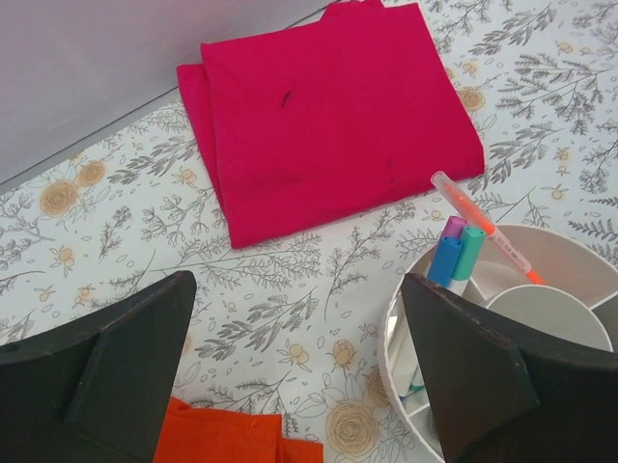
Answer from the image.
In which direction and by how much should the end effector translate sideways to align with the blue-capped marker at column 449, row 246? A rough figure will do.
8 cm to the right
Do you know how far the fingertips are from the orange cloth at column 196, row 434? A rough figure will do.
19 cm
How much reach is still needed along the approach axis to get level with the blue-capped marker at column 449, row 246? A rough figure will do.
5 cm
